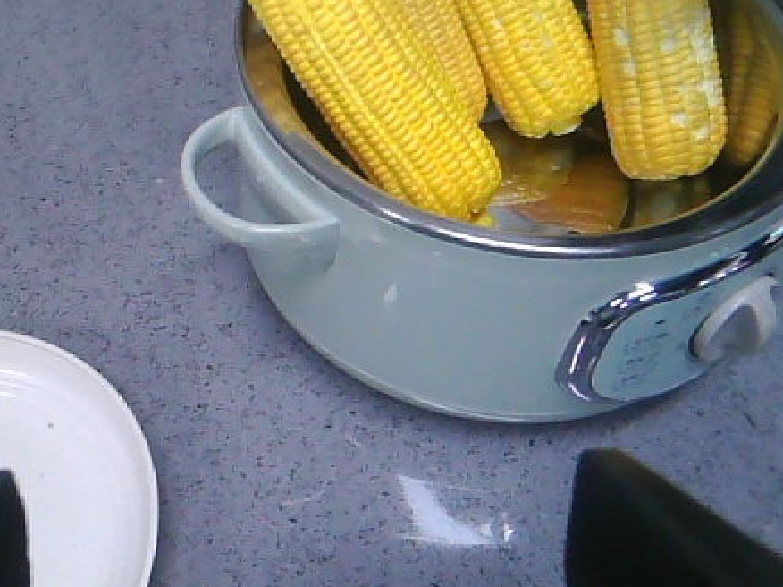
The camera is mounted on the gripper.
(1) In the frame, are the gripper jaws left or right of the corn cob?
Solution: left
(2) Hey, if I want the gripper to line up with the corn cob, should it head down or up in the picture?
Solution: up
